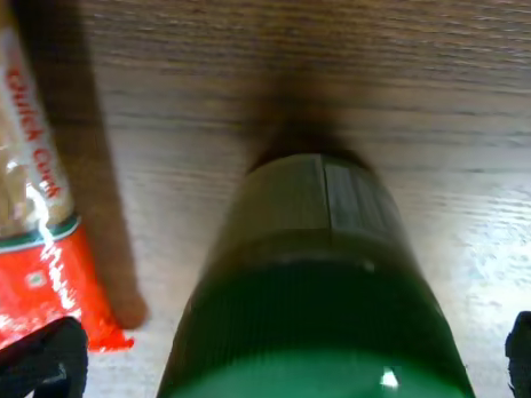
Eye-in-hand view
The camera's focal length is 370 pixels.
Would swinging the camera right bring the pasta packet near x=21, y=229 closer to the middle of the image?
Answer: no
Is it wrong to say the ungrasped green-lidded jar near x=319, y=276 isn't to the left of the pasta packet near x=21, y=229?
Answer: no
